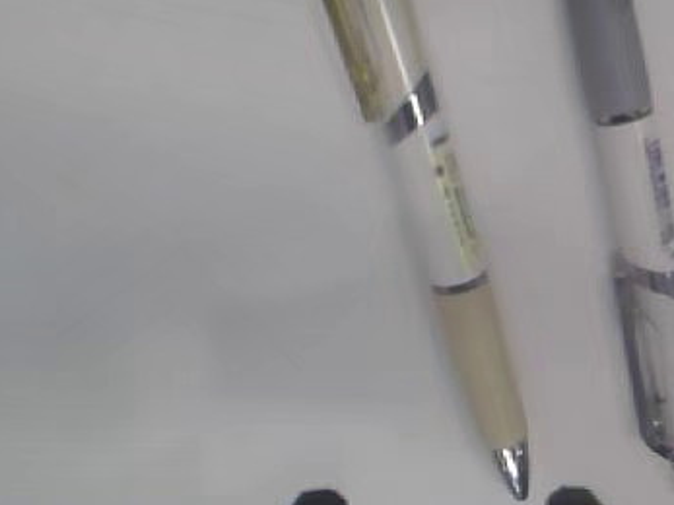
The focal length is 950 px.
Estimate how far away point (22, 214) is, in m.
0.179
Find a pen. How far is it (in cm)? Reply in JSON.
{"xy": [659, 340], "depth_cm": 19.9}
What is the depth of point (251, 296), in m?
0.191
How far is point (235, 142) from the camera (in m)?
0.181
